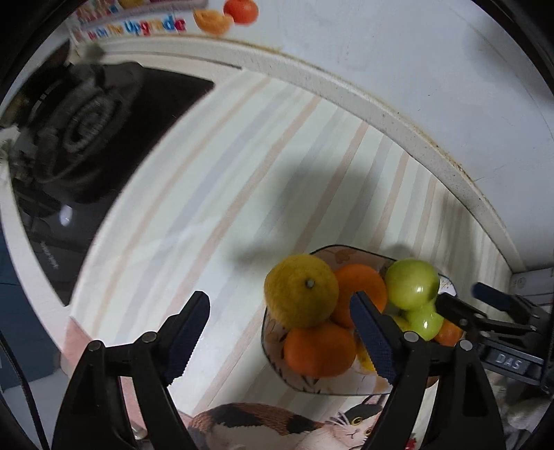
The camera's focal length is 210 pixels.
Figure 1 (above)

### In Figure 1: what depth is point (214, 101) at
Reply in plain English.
Around 25.3 cm.

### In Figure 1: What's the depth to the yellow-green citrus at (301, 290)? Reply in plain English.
About 13.7 cm from the camera.

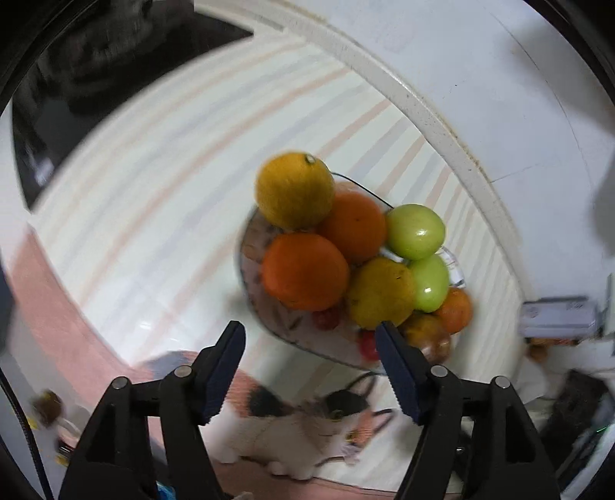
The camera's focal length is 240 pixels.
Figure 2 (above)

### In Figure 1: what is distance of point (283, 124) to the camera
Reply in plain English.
Close to 25.6 cm.

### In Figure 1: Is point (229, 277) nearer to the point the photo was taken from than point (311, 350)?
no

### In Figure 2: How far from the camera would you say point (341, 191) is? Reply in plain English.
It's roughly 19.5 cm from the lens.

